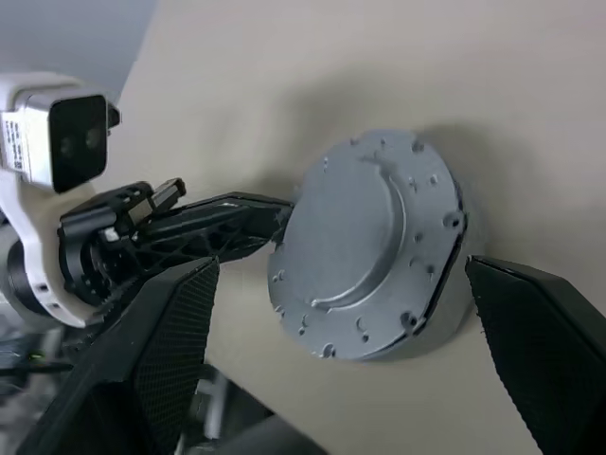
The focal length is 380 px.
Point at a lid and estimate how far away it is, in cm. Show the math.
Location: (369, 237)
Edges: (336, 358), (428, 144)
Span in pixels = √((428 − 336)² + (358 − 144)²) = 233 px
Physical span ≈ 8.2 cm
Distance = focal length × physical span / span in pixels = 380 × 8.2 / 233 = 13.4 cm
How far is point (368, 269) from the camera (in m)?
0.13
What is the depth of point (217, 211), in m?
0.16
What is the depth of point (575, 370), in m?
0.06
